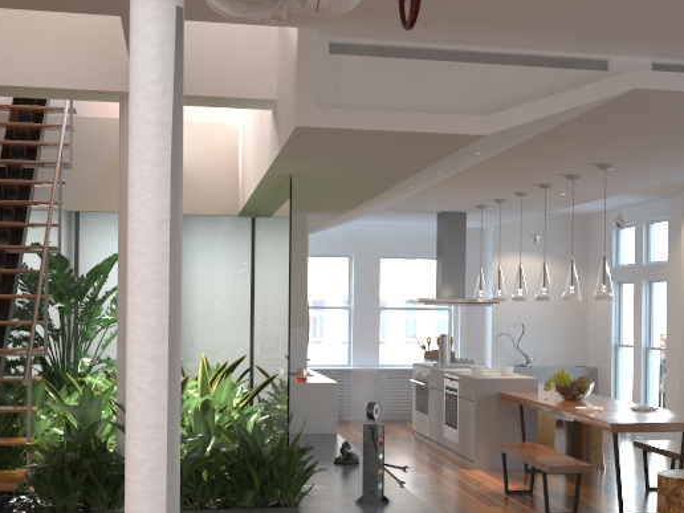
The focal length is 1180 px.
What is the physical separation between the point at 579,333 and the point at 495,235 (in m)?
1.72

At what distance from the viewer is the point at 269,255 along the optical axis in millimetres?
8789

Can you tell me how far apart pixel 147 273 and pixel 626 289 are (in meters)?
12.5

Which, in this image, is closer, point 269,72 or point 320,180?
point 269,72

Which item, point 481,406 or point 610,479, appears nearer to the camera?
point 610,479

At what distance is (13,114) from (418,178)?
365cm

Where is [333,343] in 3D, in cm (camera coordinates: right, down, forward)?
(-11, 115, 1542)

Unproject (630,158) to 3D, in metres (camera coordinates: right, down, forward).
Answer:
(2.01, -0.69, 8.10)

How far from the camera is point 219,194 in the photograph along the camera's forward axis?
1069 cm

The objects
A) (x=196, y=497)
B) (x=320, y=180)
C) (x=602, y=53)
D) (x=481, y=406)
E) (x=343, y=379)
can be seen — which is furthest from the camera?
(x=343, y=379)

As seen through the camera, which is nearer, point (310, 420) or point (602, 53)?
point (602, 53)

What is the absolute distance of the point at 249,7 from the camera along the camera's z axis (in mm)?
2890

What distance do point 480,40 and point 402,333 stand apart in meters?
10.3

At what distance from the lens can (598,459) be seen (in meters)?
10.5

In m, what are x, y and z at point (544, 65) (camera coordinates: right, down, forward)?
(0.98, -0.93, 5.69)

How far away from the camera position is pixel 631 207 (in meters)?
13.8

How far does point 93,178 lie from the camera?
10.5 m

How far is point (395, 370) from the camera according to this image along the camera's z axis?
607 inches

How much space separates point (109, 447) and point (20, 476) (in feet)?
2.60

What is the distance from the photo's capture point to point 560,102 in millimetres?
5514

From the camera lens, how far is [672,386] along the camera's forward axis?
40.9ft

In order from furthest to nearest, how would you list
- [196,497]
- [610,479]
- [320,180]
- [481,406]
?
[481,406]
[610,479]
[320,180]
[196,497]

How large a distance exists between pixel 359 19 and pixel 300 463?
2681 mm
